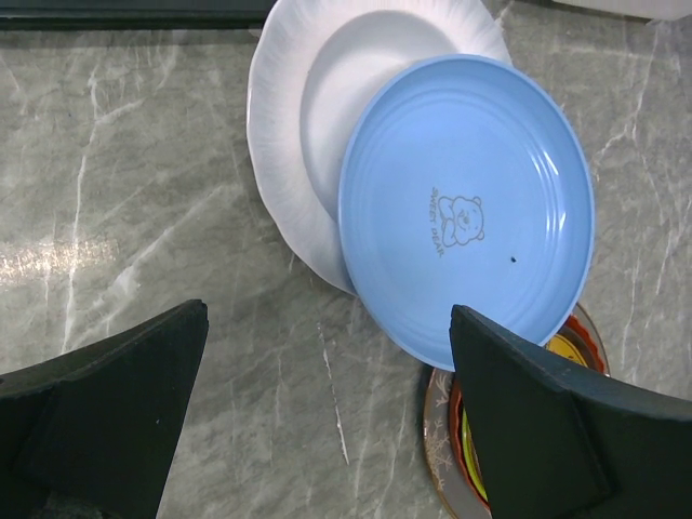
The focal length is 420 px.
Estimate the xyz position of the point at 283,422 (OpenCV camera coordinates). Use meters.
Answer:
(-0.040, 0.106, 0.279)

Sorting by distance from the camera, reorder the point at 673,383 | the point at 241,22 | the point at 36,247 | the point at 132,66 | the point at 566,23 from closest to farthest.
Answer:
the point at 36,247 → the point at 132,66 → the point at 241,22 → the point at 566,23 → the point at 673,383

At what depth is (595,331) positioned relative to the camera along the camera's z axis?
38.3 centimetres

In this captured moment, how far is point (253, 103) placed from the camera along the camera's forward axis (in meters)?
0.209

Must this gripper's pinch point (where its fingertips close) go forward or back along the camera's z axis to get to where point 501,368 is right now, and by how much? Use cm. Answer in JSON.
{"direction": "back", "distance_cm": 4.9}

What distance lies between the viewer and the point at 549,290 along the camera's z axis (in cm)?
30.2

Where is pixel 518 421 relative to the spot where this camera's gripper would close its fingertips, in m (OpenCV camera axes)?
(0.043, 0.017, -0.059)

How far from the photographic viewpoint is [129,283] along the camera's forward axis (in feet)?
0.802

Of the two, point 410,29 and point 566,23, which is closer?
point 410,29

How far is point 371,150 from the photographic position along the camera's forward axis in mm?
252

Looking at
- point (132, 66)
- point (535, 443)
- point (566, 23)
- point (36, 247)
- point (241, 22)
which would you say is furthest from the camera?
point (566, 23)

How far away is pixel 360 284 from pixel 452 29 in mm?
178

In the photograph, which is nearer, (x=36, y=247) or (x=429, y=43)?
(x=36, y=247)

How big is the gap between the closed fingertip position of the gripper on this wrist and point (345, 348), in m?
0.159

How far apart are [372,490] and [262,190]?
0.229m

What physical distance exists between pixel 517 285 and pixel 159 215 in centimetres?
24.5

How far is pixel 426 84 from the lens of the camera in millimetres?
262

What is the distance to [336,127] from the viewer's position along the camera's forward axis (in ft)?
0.878

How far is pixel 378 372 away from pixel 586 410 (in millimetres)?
254

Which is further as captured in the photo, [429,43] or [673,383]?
[673,383]

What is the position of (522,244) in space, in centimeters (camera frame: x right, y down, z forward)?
(12.9, -1.3, 30.5)

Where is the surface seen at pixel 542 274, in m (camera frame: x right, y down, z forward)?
(0.144, 0.009, 0.307)

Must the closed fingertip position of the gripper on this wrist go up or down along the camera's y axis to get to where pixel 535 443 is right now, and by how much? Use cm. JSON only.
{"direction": "down", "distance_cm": 1.8}

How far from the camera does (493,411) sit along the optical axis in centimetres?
10.5

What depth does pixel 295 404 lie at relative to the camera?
284 millimetres

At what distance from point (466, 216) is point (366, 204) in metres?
0.079

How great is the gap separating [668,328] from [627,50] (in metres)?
0.322
